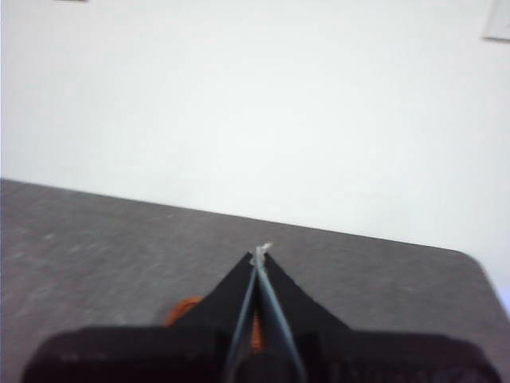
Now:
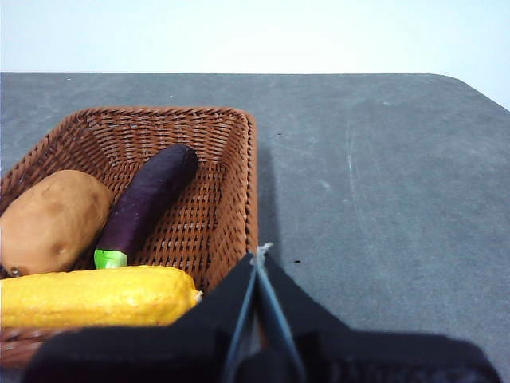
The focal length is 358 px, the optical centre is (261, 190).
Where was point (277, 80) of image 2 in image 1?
[324, 237]
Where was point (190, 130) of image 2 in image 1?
hidden
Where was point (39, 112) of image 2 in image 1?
[148, 254]
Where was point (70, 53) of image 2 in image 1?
[173, 192]
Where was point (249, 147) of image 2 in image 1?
hidden
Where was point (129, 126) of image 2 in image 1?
hidden
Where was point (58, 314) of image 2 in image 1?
out of view
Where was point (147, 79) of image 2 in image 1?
[225, 221]
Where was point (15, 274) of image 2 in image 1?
out of view
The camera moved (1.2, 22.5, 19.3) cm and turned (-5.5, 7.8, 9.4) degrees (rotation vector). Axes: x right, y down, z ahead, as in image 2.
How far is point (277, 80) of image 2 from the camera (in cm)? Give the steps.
Match in image 1: (324, 237)
Lens distortion: small
Corrected for the turn = (324, 237) rotated by (5.5, -7.8, -9.4) degrees = (278, 195)
Shift in y = 195 - 80 = 115 px
Pixels from centre = 195 - 190 = 5 px
Depth = (focal length * move down - pixels from centre * move ahead) / shift = (358 * 22.5 - 5 * 19.3) / 115 = (8055 - 96.5) / 115 = 7958.5 / 115 = 69.2 cm
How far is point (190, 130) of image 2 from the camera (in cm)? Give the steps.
Match in image 1: hidden, so can't triangulate
Estimated depth ~ 39.2 cm
